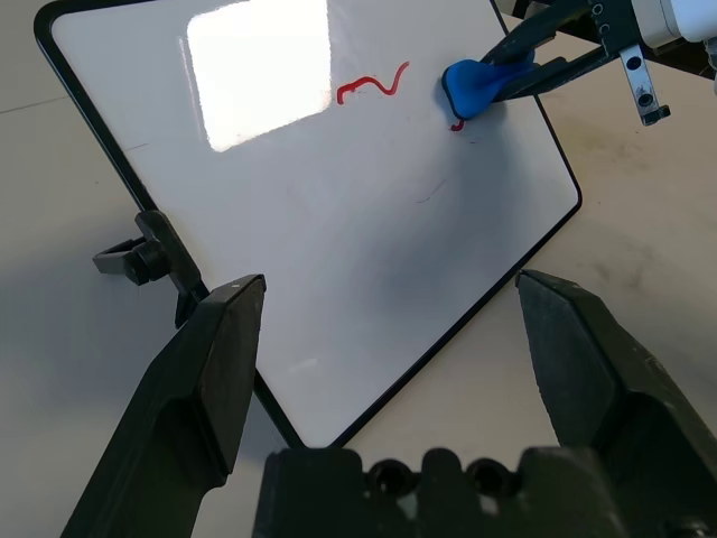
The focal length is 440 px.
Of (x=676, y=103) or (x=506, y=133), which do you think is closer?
(x=506, y=133)

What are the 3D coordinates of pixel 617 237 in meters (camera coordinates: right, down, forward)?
(0.107, -0.015, 0.182)

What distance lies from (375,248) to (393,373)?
35 millimetres

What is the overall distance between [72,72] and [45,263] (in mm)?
83

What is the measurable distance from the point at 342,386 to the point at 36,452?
0.075 metres

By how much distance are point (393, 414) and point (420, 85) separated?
10.3 centimetres

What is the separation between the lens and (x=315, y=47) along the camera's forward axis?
0.405ft

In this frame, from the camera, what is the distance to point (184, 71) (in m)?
0.102

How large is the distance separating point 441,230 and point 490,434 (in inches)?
2.42

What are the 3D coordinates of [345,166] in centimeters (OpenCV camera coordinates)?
(-0.4, -3.0, 12.4)

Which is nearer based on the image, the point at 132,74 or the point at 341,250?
the point at 132,74

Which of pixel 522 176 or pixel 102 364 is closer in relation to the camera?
pixel 102 364

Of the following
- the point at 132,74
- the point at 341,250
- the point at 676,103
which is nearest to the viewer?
the point at 132,74

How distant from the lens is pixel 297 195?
11.4cm

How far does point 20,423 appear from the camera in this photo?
11.1 centimetres

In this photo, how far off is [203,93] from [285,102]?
0.021m

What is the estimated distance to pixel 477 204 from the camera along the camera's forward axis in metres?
0.153

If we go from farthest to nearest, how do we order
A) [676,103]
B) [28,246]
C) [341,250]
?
[676,103] → [28,246] → [341,250]

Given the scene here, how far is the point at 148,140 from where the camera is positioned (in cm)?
9.6

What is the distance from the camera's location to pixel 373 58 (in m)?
0.135

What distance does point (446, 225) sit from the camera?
0.142 metres

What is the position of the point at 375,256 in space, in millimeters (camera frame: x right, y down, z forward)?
(5, -5, 125)

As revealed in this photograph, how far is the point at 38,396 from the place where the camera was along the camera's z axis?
0.380 ft
